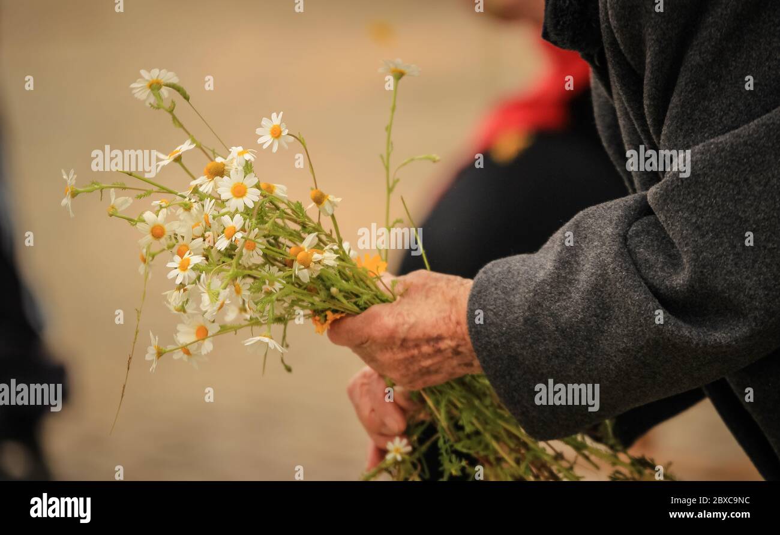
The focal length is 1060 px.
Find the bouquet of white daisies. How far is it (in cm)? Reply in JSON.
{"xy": [306, 280], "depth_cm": 69.5}
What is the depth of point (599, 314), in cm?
68.2
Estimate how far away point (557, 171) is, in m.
0.93
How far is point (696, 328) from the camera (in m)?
0.67
